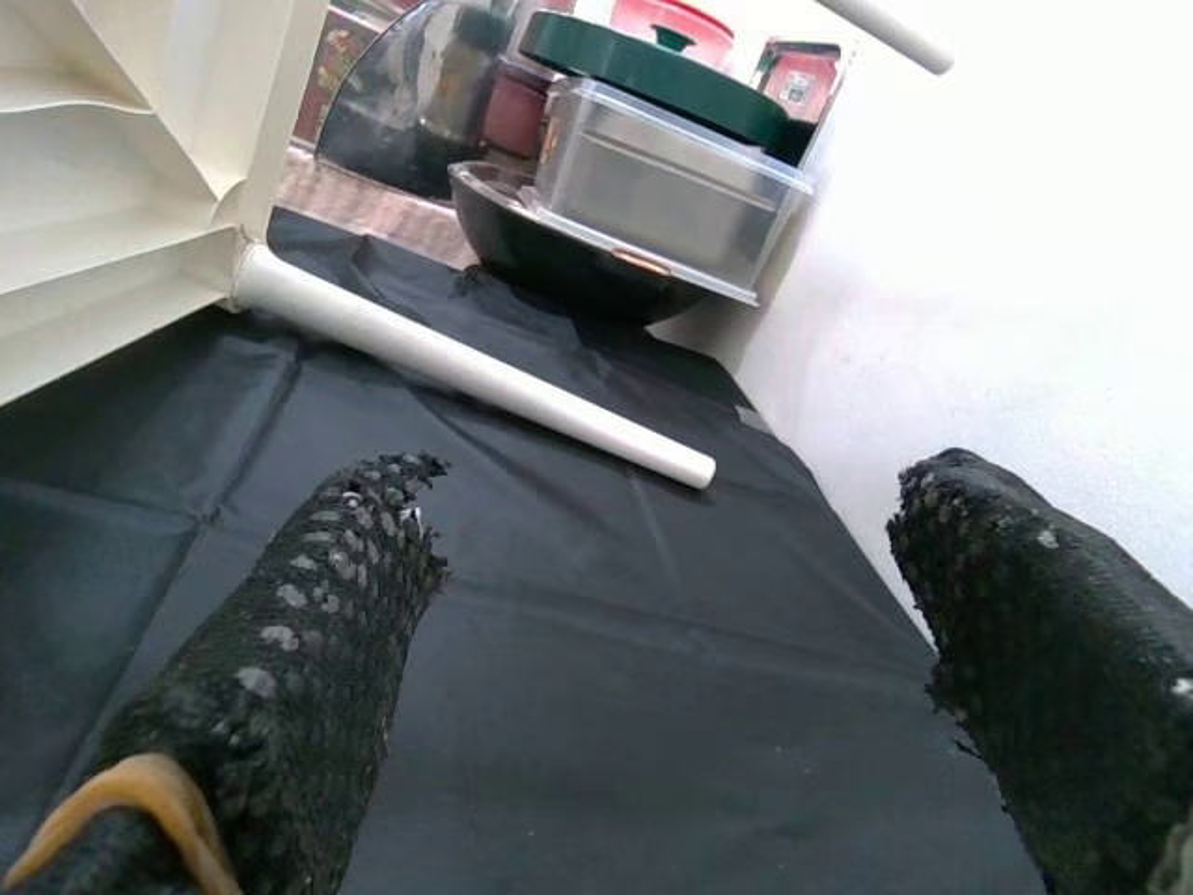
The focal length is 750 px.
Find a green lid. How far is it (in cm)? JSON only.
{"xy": [569, 45], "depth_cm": 78.7}
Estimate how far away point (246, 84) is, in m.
0.418
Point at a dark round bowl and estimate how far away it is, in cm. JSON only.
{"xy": [578, 278], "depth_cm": 84.3}
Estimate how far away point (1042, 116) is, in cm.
54.9
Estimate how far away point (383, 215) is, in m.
1.080
